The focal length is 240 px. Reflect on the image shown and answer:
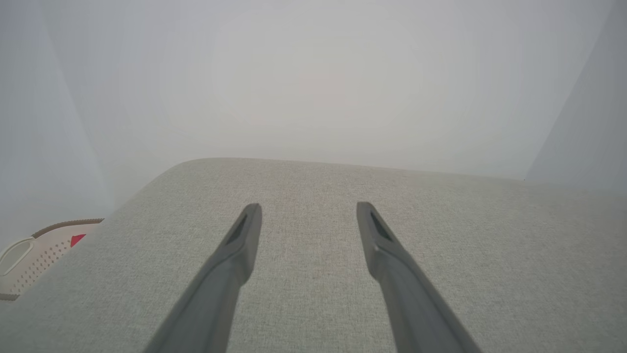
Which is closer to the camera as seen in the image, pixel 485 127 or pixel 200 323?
pixel 200 323

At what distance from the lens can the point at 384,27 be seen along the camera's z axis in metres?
0.546

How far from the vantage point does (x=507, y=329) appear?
21.1 cm

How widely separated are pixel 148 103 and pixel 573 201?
0.964 meters

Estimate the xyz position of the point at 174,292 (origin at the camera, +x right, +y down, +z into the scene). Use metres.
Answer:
(-0.132, 0.119, 0.227)

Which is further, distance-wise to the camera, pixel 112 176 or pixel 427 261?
pixel 112 176

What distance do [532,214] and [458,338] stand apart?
0.426 metres

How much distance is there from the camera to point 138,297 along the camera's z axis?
0.221 m

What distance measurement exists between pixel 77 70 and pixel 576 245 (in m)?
1.081

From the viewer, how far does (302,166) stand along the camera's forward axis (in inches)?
18.53

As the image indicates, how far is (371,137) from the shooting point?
0.680m

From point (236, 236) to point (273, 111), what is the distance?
0.590 metres

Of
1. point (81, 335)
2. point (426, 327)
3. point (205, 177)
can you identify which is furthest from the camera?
point (205, 177)

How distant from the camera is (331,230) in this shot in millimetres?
308

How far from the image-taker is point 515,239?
0.991 feet

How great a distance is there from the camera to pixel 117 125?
26.85 inches

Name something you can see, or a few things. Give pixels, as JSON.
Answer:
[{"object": "pale perforated basket", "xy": [34, 255]}]

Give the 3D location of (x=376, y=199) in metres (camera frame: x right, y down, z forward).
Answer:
(0.100, 0.046, 0.371)
